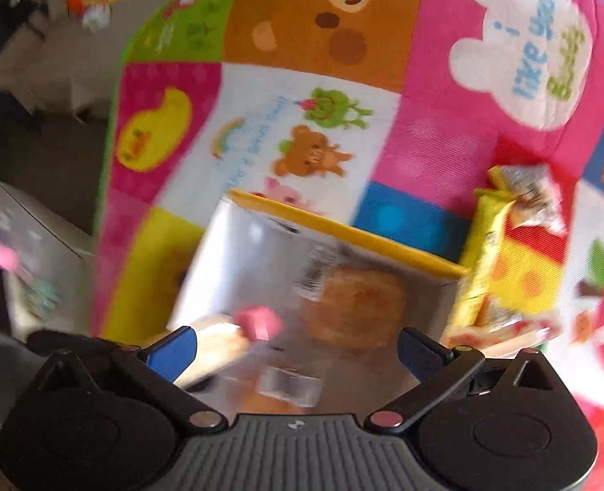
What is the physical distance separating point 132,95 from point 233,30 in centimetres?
19.7

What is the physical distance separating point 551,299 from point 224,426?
280mm

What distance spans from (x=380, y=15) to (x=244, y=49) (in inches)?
6.08

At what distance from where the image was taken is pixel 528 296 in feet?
0.685

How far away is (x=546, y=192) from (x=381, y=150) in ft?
0.526

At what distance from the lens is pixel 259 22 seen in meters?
0.267

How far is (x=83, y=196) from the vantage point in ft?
3.424

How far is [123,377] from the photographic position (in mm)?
68

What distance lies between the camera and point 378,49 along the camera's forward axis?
240 millimetres

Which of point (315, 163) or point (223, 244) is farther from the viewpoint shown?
point (315, 163)

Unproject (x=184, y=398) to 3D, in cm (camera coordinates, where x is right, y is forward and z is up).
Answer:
(-2.7, 6.1, -3.5)

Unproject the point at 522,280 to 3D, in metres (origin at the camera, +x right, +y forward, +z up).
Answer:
(0.190, 0.213, -0.028)

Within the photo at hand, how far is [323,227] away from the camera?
0.642 ft

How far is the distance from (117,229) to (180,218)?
4.07 inches

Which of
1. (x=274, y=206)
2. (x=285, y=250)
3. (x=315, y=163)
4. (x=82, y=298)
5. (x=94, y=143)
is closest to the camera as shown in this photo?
(x=274, y=206)

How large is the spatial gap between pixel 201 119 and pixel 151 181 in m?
0.095

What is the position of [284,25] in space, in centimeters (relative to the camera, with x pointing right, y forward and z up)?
(-1.7, 25.9, 22.8)

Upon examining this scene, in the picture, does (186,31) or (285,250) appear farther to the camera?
(186,31)

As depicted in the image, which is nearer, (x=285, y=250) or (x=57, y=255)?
(x=285, y=250)

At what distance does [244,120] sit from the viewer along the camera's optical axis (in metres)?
0.312

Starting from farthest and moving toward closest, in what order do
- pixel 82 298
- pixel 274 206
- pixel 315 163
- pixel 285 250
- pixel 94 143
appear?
pixel 94 143
pixel 82 298
pixel 315 163
pixel 285 250
pixel 274 206

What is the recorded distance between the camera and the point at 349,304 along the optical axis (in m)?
0.211

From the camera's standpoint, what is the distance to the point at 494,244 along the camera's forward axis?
20.8 centimetres
